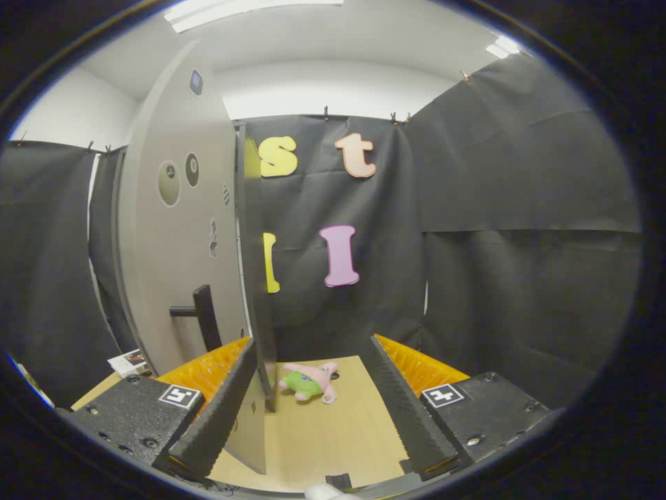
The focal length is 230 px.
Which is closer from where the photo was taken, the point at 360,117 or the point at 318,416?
the point at 318,416

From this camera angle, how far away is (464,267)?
2.732ft

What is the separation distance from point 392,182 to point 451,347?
3.187 feet

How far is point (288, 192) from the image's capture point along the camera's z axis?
3.364ft

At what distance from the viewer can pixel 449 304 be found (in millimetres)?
930

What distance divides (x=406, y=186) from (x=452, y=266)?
0.511 meters

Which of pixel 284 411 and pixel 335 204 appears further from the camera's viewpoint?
pixel 335 204

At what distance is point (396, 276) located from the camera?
1.100 m

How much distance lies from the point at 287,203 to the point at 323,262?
35.7 cm

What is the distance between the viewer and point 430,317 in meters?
1.074

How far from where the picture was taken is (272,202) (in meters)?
1.016

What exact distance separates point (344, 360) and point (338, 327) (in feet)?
0.659

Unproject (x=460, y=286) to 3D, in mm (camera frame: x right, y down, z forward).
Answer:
(555, 170, 858)

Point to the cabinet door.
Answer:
(174,208)

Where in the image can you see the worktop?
(323,430)

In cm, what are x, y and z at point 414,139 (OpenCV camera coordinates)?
(44.6, -66.6, 102.0)

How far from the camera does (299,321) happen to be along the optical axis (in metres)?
1.039

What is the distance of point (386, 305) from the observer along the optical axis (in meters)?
1.099
